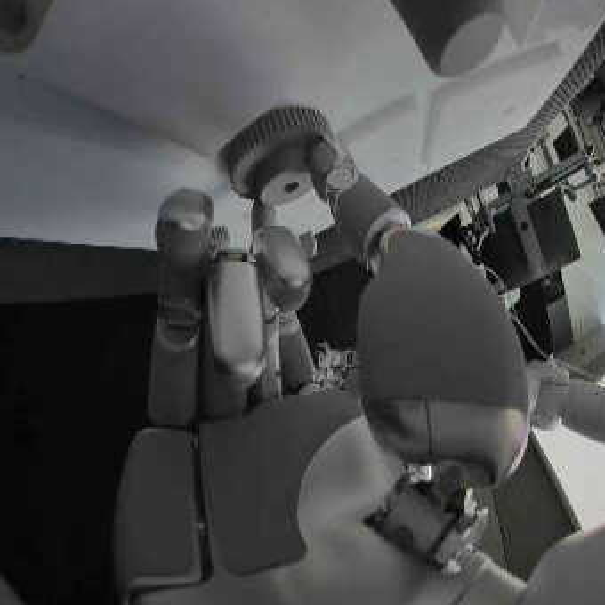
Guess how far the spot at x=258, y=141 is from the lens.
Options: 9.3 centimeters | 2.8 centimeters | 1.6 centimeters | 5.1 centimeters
9.3 centimeters
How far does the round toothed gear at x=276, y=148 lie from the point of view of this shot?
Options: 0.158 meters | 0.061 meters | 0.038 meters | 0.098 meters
0.098 meters
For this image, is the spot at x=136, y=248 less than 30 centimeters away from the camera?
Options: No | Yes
Yes
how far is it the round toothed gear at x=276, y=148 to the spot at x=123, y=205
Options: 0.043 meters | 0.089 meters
0.089 meters
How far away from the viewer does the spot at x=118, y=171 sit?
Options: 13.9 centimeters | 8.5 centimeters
8.5 centimeters
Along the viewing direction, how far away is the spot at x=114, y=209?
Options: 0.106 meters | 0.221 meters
0.106 meters
